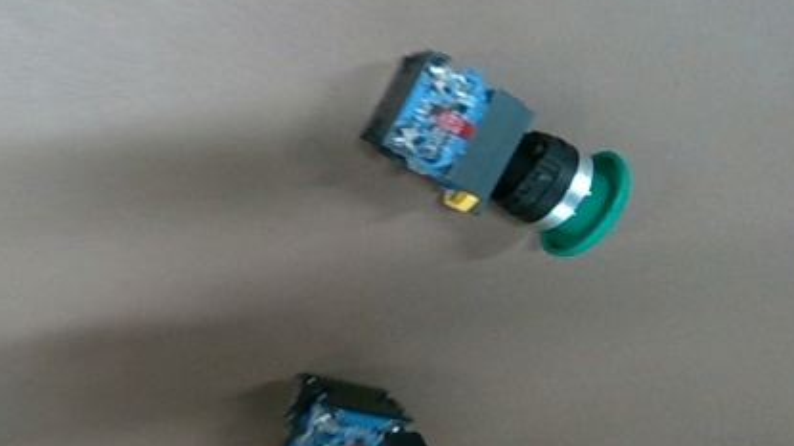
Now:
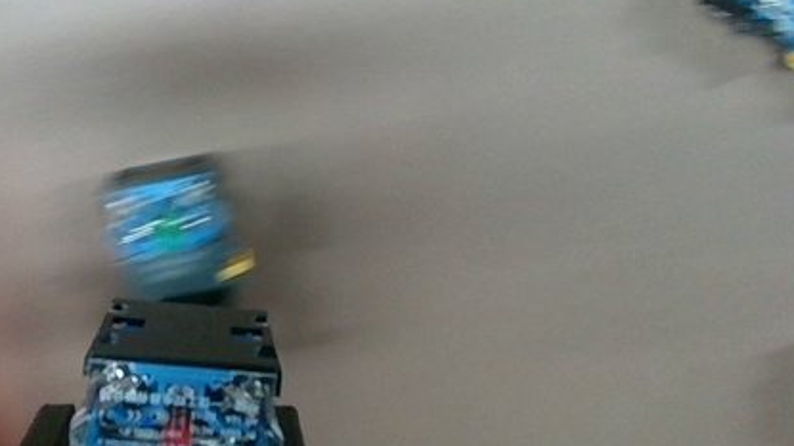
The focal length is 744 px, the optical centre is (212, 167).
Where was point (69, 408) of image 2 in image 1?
on the gripper
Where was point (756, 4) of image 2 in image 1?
[390, 141]
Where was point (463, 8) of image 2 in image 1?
[126, 133]
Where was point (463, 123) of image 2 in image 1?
[130, 248]
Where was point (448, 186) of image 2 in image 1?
[117, 312]
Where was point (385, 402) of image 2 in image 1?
out of view
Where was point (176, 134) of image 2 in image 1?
out of view
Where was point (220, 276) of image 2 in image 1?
out of view
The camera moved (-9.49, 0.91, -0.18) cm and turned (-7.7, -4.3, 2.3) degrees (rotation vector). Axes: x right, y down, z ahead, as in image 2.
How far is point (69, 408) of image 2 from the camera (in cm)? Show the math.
Match in image 1: it moves with the camera, so can't triangulate
Depth ≈ 15.8 cm
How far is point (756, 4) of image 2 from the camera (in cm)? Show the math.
Match in image 1: (390, 141)
Lens distortion: small
With the camera's turn undone = (390, 141) rotated by (7.7, 4.3, -2.3) degrees = (450, 30)
Disparity in x = 450 − 756 = -306 px
Pixels from centre = 450 − 212 = 238 px
Depth = (focal length × move right − pixels from centre × move ahead) / disparity = (744 × (-9.49) − 238 × (-0.18)) / (-306) = (-7060.56 − (-42.84)) / (-306) = -7017.72 / (-306) = 22.9 cm
